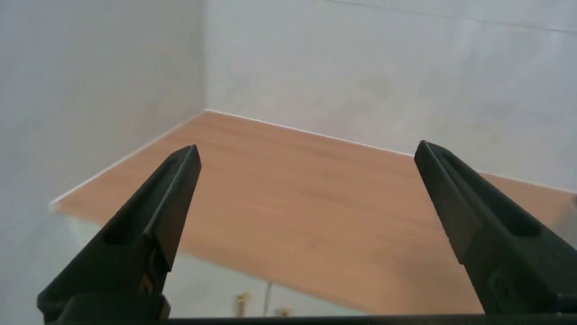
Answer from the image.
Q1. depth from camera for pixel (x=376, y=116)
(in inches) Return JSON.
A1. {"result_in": 35}

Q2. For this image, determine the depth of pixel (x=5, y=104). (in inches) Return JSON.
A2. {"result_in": 19}

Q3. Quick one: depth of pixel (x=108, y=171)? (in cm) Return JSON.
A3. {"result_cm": 67}

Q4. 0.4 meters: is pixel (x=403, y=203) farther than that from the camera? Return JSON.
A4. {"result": true}

